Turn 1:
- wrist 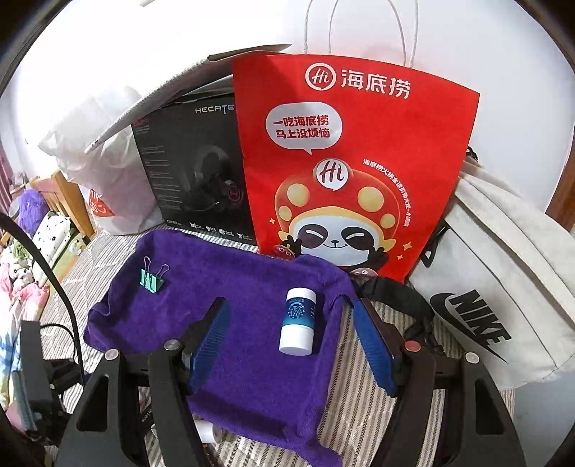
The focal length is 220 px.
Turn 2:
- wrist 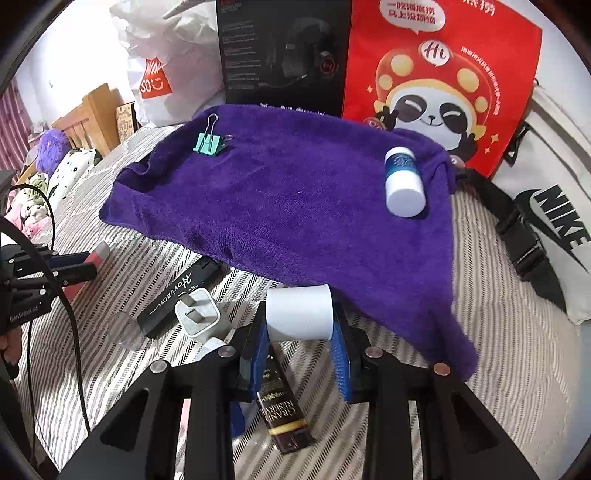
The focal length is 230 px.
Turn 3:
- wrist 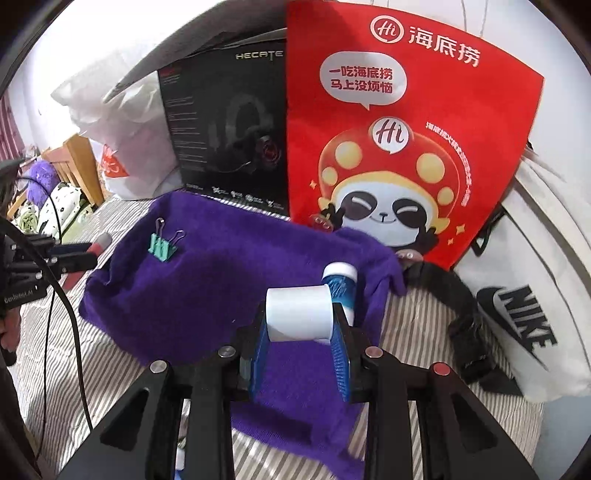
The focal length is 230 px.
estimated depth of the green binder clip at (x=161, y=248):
26 centimeters
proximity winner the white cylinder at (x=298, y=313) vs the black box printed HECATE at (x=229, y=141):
the white cylinder
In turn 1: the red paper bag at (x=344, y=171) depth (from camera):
21 centimeters
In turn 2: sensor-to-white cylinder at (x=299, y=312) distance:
10 centimeters
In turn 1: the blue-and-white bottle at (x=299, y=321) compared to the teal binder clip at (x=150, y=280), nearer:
the blue-and-white bottle
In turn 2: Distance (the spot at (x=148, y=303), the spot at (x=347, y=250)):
17 centimeters
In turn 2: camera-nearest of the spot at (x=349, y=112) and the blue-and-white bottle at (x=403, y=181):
the blue-and-white bottle at (x=403, y=181)
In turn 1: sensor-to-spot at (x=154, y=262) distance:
32 centimeters
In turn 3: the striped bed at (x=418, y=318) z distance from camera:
23 centimeters
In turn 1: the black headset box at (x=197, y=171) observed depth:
28 centimeters
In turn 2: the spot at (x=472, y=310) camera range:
15 centimeters
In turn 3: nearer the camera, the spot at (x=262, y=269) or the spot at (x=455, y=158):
the spot at (x=455, y=158)
